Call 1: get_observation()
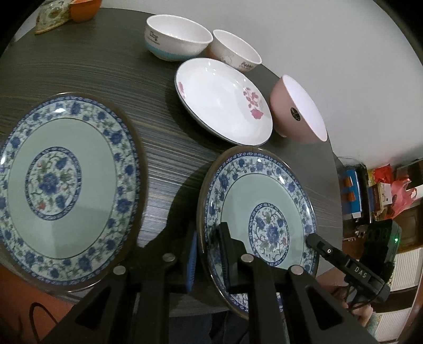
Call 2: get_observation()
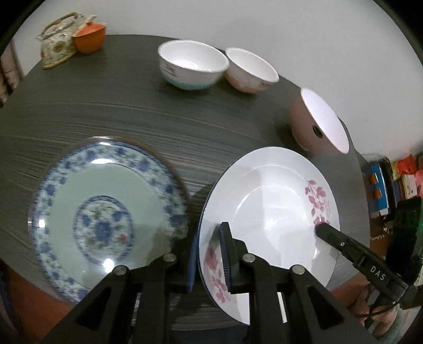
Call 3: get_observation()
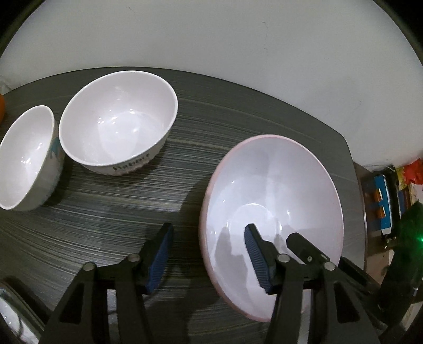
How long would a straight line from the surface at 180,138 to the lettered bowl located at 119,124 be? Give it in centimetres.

7.6

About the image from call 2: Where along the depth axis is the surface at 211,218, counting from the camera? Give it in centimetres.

11.7

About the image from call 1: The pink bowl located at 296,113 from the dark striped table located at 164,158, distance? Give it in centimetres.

20.5

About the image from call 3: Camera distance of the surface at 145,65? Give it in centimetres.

19.9

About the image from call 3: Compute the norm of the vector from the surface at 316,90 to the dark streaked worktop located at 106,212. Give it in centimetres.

37.4

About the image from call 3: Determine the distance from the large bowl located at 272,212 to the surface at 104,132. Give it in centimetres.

22.1

